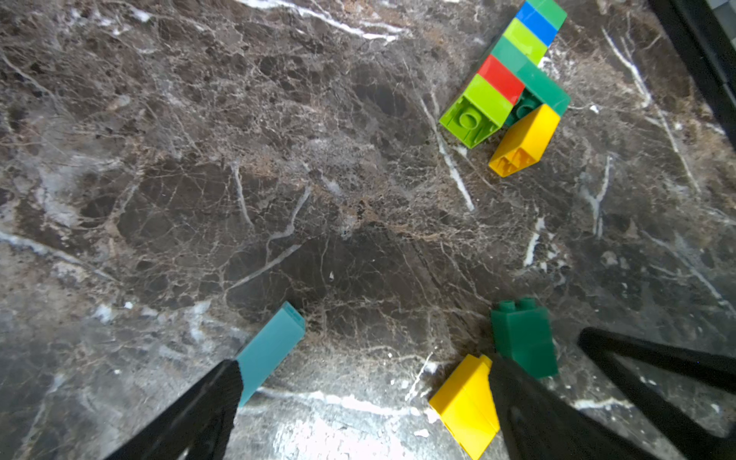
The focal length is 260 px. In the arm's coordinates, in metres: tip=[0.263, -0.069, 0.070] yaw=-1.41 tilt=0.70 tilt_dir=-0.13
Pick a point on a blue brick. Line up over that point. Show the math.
Blue brick: pixel (280, 336)
Where the gripper would land: (338, 335)
Gap right in the image ≈ -0.030 m
Gap up in the image ≈ 0.006 m
Image right, in the arm's axes = (cos(yaw), sin(yaw)) = (cos(-1.41), sin(-1.41)) = (0.160, -0.987)
Image up, in the arm's axes = (-sin(yaw), cos(yaw)) = (0.987, 0.160)
Move = gap right × image right + gap up × image up = -0.030 × (0.160, -0.987) + 0.006 × (0.987, 0.160) = (0.001, 0.031) m
New position = tip + move = (0.263, -0.069) + (0.001, 0.031) = (0.264, -0.038) m
Length of the move = √(0.001² + 0.031²) = 0.031 m
Already lined up (within 0.02 m)? 0.031 ≥ 0.02, so no
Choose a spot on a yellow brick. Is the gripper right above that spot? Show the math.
Yellow brick: pixel (527, 138)
Where the gripper would land: (338, 335)
Gap right in the image ≈ 0.115 m
Gap up in the image ≈ 0.112 m
Image right, in the arm's axes = (cos(yaw), sin(yaw)) = (cos(-1.41), sin(-1.41)) = (0.160, -0.987)
Image up, in the arm's axes = (-sin(yaw), cos(yaw)) = (0.987, 0.160)
Move = gap right × image right + gap up × image up = 0.115 × (0.160, -0.987) + 0.112 × (0.987, 0.160) = (0.129, -0.096) m
New position = tip + move = (0.263, -0.069) + (0.129, -0.096) = (0.392, -0.165) m
Length of the move = √(0.129² + (-0.096)²) = 0.161 m
Lined up (within 0.02 m)? 0.161 ≥ 0.02, so no
